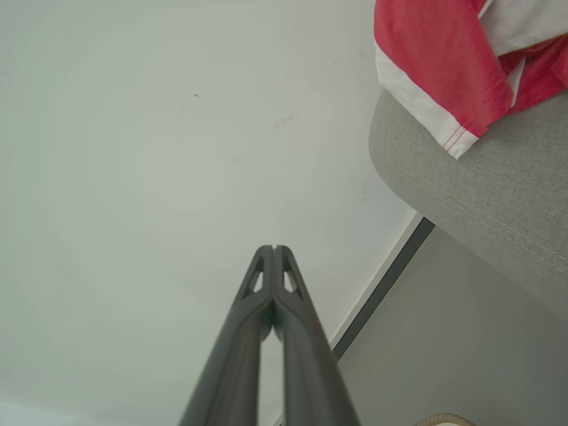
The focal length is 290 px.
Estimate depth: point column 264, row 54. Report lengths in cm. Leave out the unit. 52.1
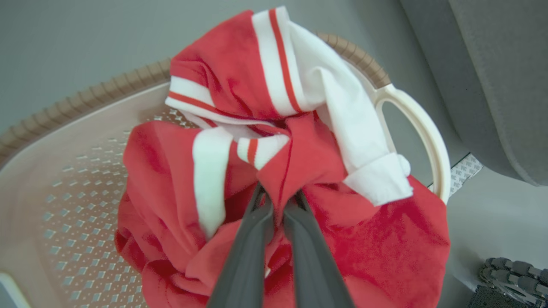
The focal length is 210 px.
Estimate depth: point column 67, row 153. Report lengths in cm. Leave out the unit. 14.3
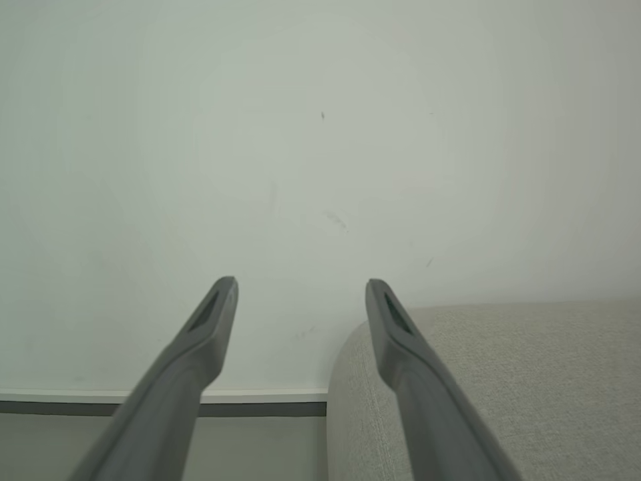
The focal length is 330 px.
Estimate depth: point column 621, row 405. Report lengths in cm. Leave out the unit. 25.2
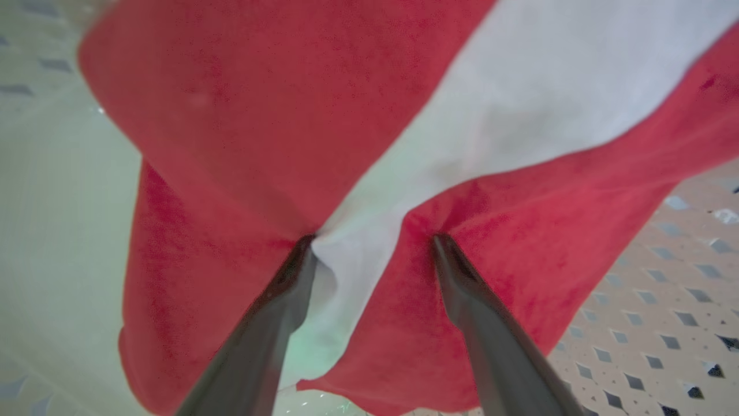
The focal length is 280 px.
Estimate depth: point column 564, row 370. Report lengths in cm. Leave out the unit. 13.3
